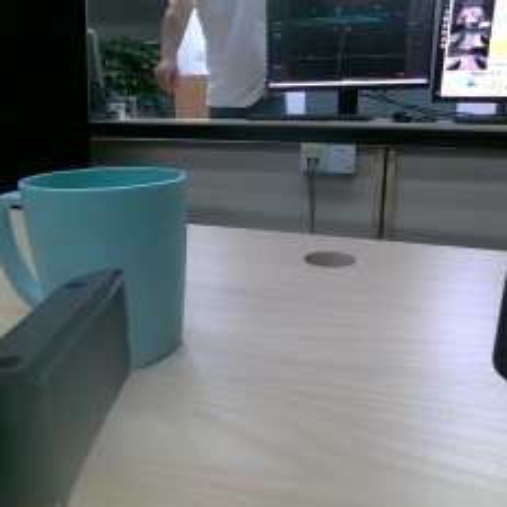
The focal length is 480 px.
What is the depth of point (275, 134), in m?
1.273
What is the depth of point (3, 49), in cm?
117.5
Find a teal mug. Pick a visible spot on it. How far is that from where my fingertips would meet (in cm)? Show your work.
Where the fingertips would meet: at (308, 299), depth ≈ 11.2 cm
Teal mug: at (106, 213), depth ≈ 22.3 cm
Forward = object depth − fingertip depth = 22.3 − 11.2 = 11.1 cm
Right of the fingertips ≈ -8.6 cm
Down from the fingertips ≈ -3.2 cm
Distance = √(forward² + right² + down²) = √(11.1² + (-8.6)² + (-3.2)²) = 14.4 cm
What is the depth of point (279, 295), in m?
0.364
